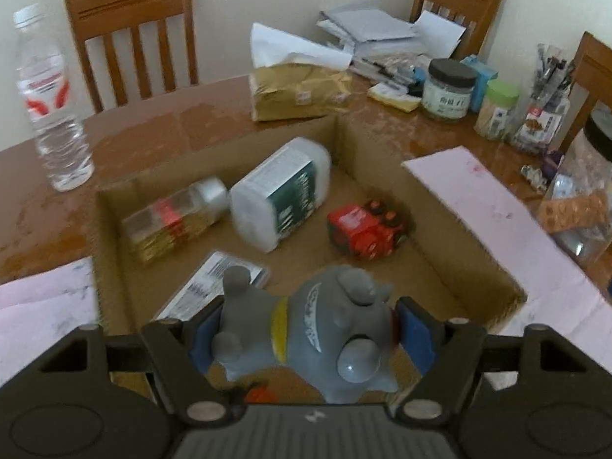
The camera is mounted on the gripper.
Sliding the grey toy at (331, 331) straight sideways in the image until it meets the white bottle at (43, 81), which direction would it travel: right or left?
left

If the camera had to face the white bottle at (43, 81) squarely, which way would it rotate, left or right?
left

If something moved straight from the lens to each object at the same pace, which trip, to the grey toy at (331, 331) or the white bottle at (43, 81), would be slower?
the white bottle

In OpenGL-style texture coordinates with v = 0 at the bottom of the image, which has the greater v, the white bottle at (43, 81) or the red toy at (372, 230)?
the white bottle

